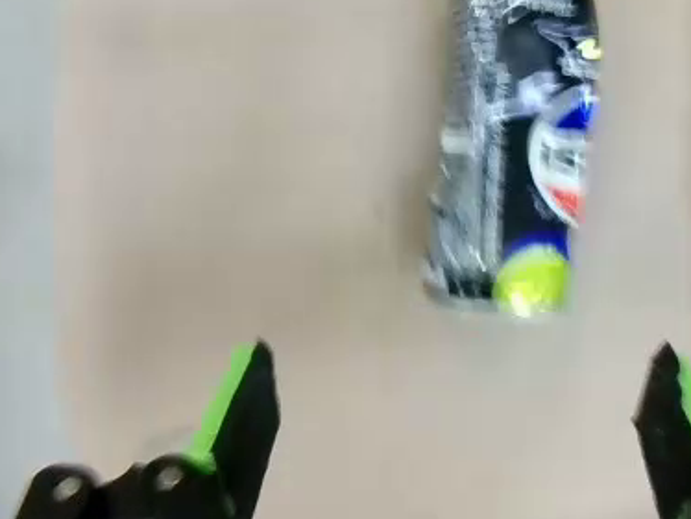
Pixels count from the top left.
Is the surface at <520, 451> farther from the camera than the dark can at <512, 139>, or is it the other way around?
the surface at <520, 451>
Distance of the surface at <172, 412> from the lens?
roughly 24.9 centimetres
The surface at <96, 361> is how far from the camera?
roughly 24.4 centimetres
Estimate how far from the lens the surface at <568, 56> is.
roughly 22.6 centimetres
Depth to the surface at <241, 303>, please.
roughly 25.1 centimetres
